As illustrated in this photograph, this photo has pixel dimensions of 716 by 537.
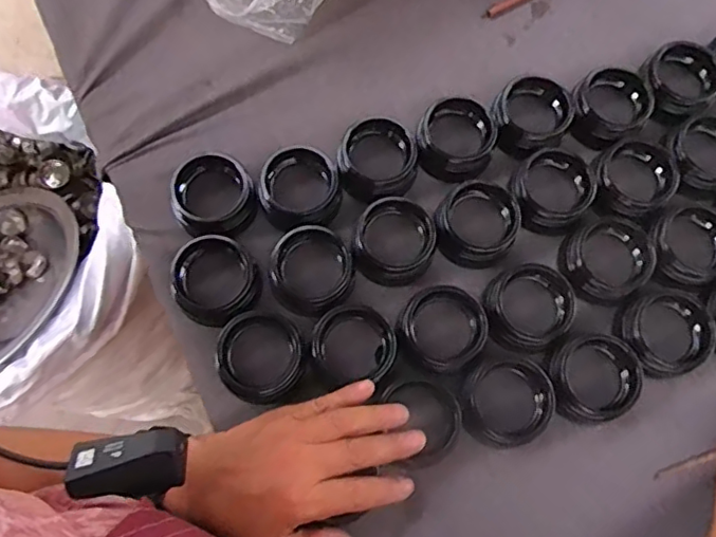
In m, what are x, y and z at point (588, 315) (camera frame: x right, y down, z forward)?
(0.188, 0.038, 0.494)

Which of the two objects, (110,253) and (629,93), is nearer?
(629,93)

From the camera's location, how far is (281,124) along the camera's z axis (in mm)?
531

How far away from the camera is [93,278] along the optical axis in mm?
795

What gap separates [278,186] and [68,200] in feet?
2.02

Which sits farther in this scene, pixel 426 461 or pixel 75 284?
pixel 75 284

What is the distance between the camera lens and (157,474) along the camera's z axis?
1.203ft

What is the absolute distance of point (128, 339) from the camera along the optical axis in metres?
0.93

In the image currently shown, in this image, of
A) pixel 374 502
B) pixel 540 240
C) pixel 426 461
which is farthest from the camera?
pixel 540 240

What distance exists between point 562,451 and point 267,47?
1.335ft

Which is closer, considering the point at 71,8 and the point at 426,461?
the point at 426,461

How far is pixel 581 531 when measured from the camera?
1.426 ft

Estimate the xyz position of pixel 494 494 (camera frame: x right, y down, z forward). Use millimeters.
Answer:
(100, 165, 443)

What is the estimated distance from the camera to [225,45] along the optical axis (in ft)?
1.70

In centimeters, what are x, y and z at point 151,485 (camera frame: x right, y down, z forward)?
(-12.6, 13.3, 37.1)

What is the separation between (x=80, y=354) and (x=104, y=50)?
44.5cm

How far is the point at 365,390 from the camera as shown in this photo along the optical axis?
41.8 centimetres

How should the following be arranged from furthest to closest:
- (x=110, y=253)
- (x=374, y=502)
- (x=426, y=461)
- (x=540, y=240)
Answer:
(x=110, y=253)
(x=540, y=240)
(x=426, y=461)
(x=374, y=502)

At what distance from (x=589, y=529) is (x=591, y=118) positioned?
333 mm

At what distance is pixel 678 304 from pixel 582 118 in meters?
0.18

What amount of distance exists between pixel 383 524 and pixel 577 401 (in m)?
0.17

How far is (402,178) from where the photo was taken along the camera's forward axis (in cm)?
49.6

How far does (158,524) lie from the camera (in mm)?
334
